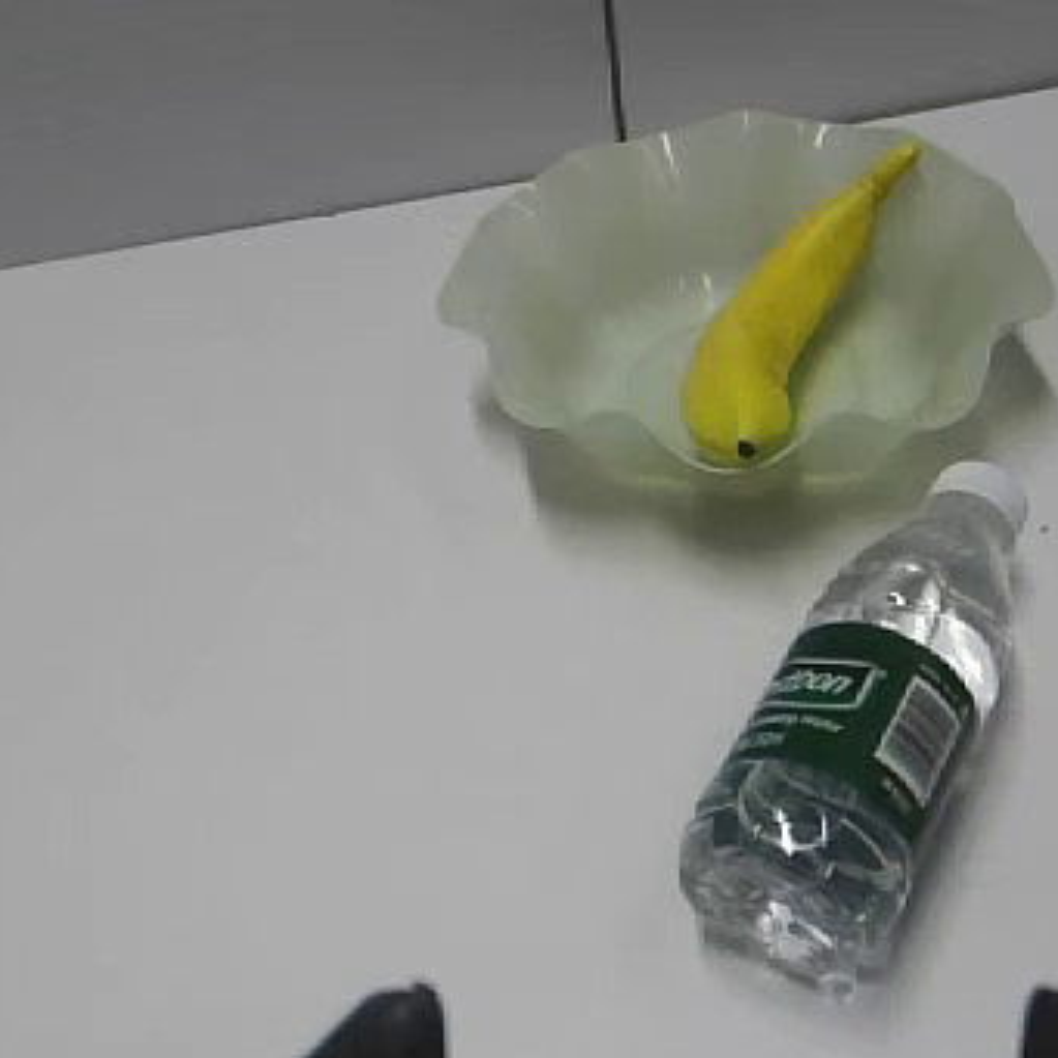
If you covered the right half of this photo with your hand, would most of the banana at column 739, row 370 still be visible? no
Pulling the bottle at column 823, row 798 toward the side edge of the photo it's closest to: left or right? right
